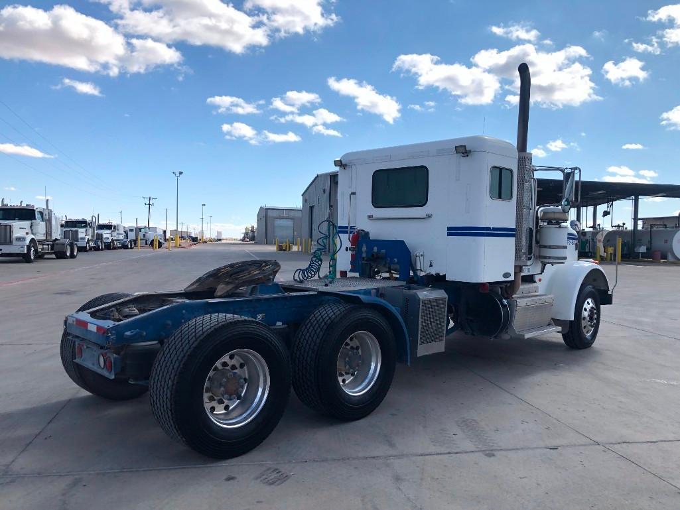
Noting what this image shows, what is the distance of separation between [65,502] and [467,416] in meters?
3.34

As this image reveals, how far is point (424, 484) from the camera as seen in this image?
3572 millimetres

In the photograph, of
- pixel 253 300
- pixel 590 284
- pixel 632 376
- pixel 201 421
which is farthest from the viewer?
pixel 590 284

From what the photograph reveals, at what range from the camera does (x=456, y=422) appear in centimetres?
475

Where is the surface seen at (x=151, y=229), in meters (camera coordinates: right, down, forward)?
(-23.03, -3.08, 64.12)

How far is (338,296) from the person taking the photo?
5.08 metres

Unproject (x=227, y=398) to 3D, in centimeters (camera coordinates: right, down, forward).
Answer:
(-86, 110, 402)

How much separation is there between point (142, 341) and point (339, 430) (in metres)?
1.80

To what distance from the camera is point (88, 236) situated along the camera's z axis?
1507 inches

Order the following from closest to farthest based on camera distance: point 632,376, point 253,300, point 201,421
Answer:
point 201,421, point 253,300, point 632,376

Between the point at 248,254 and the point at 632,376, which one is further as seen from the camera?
the point at 248,254

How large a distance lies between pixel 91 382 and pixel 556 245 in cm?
580

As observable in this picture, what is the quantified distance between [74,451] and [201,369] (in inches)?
52.1

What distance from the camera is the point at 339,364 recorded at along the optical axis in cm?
480

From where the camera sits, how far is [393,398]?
17.8 ft

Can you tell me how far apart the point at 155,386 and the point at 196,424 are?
15.1 inches

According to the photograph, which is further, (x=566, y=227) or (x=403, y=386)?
(x=566, y=227)

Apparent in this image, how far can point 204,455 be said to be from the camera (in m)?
3.82

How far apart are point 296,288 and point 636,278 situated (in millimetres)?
20600

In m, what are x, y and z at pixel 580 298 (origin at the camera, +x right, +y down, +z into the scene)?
(3.50, 0.64, 7.64)

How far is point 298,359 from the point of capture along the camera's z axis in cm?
450

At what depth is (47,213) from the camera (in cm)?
2684

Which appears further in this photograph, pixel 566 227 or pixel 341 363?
pixel 566 227
